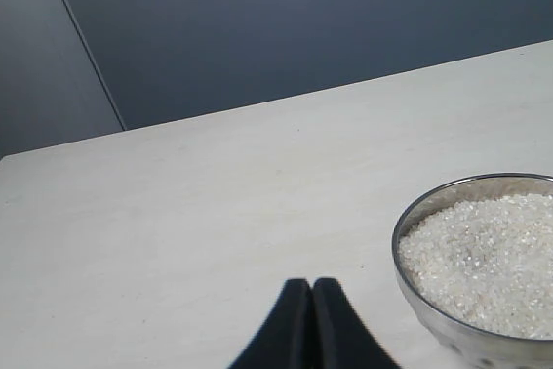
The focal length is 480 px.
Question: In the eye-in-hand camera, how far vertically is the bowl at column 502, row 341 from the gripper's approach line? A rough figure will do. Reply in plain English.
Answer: The up/down move of the end effector in its own frame that lines it up with the bowl at column 502, row 341 is 7 cm down.

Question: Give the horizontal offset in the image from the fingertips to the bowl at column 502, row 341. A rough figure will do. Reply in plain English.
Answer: In the left-right direction, the bowl at column 502, row 341 is displaced from the claw by 9 cm right.

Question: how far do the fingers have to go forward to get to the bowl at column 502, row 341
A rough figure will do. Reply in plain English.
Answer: Ignoring sideways offset, the bowl at column 502, row 341 is ahead of the fingertips along the gripper's pointing direction by 8 cm.

